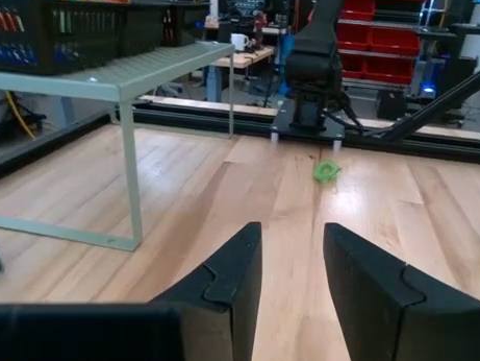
Prompt: you're the gripper. is the black basket at pixel (45, 37) less than 30 centimetres from your fingertips? Return a boolean.
Response: true

